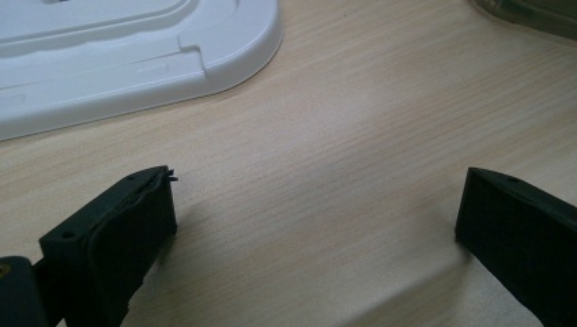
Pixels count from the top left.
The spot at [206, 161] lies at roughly 11.1 cm from the camera.
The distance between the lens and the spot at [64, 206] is 10.4 cm.
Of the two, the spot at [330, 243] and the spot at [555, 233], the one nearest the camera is the spot at [555, 233].
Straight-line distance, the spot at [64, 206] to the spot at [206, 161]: 5.2 cm.
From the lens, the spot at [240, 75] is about 12.1 cm away.
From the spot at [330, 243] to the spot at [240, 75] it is 7.5 cm.
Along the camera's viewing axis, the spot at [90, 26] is 12.6 cm out.
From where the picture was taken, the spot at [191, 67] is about 11.5 cm away.
